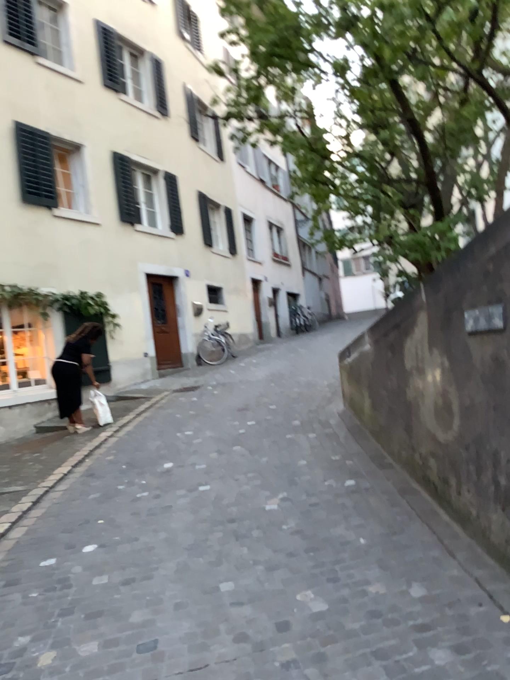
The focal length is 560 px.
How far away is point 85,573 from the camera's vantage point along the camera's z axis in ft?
11.2

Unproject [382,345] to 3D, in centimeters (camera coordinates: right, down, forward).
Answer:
(110, 11, 478)

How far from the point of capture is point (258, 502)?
13.6ft

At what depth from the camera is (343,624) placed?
2.50m

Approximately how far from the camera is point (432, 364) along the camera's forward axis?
3611 mm

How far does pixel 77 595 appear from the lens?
3.17 m

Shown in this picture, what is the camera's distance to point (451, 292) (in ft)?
10.4

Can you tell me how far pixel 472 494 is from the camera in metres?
3.07

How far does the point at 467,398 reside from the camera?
3.08 meters

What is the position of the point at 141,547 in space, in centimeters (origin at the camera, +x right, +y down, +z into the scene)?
(-74, 141, 369)

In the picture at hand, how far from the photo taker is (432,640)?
2.31 metres

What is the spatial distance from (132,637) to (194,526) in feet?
4.16

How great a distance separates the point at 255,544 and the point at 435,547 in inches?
42.3

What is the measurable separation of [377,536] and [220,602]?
1.02 m

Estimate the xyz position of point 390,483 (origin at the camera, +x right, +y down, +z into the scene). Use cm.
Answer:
(99, 110, 408)
